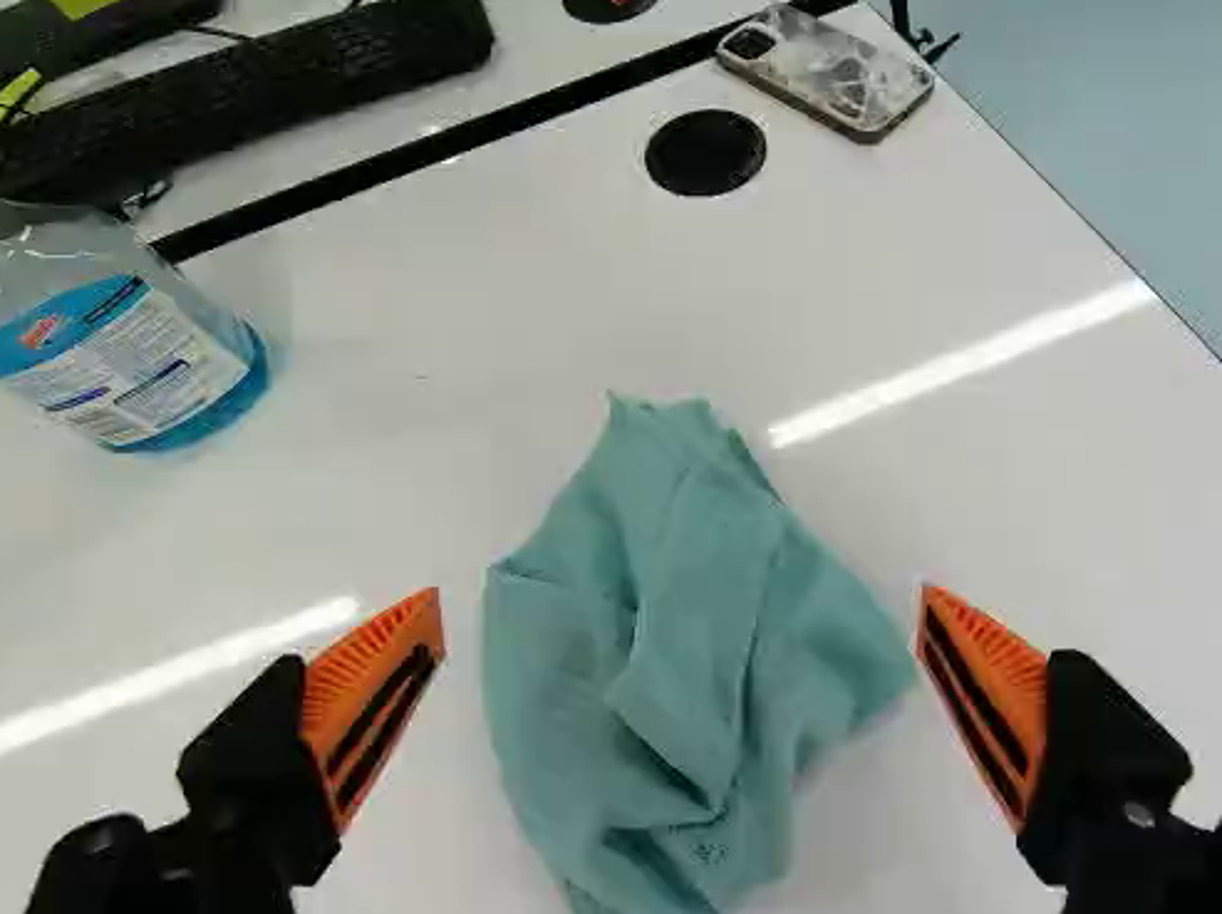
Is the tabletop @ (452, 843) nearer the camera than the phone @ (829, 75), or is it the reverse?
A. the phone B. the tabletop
B
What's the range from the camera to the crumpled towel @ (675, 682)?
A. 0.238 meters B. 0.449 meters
A
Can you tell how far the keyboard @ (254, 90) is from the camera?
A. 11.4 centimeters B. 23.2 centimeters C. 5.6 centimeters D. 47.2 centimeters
D
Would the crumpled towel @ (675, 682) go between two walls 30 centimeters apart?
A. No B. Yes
B
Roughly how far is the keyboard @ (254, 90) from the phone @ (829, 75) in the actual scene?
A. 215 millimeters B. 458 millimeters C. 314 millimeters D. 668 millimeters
B
